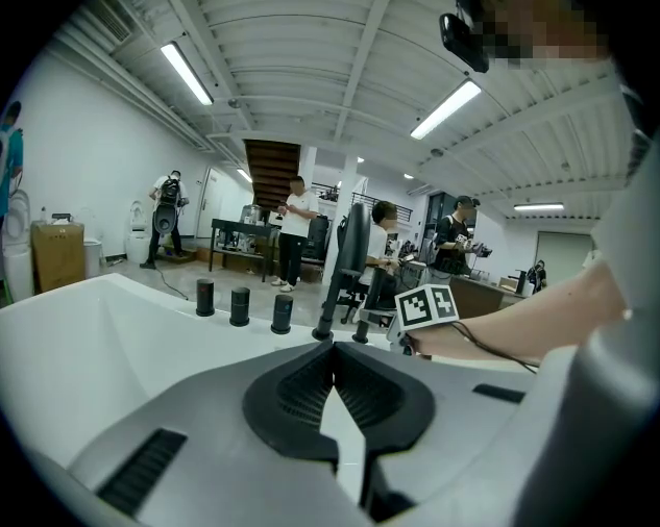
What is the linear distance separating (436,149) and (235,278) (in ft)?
12.474

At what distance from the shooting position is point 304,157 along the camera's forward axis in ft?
9.864

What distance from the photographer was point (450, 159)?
93.50 inches

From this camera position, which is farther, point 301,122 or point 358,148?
point 358,148

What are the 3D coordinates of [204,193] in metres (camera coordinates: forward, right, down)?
(3.589, -3.566, -2.015)

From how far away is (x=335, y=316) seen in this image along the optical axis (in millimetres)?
1790

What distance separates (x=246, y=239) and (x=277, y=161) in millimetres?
2104

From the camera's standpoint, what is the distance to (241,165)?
396.0 cm

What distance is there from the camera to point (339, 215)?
114.12 inches

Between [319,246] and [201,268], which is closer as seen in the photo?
[201,268]

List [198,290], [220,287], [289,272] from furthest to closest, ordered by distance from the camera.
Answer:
[289,272]
[220,287]
[198,290]

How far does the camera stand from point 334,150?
2816 millimetres

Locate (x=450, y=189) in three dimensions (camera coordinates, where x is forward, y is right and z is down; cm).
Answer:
(313.2, 299.9, -186.2)

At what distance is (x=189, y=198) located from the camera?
10.106ft

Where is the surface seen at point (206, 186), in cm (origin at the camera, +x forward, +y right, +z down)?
(358.5, -352.1, -220.3)

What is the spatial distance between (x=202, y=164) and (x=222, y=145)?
0.959 meters

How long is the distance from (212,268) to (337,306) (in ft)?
7.515

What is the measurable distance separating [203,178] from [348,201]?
13.329ft

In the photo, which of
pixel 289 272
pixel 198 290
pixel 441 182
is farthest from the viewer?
pixel 441 182

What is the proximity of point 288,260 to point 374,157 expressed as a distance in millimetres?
2687

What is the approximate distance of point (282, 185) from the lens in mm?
4000

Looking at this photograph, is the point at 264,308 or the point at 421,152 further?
the point at 421,152

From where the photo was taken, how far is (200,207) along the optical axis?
3.602 meters
